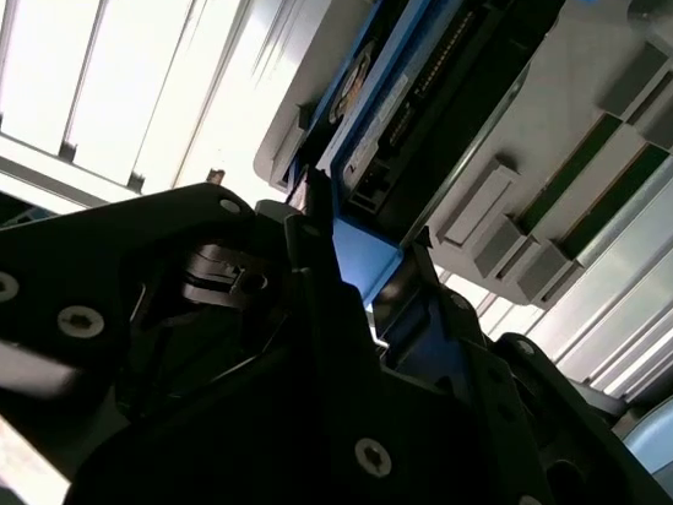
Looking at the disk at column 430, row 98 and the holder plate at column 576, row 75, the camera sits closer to the disk.
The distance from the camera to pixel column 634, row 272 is 328 mm.
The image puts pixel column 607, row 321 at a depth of 348 mm.
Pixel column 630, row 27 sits 242 mm from the camera.
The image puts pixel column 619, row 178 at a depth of 278 mm.
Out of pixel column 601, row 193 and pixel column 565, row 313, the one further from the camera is pixel column 565, row 313.
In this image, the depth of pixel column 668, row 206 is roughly 304 mm.
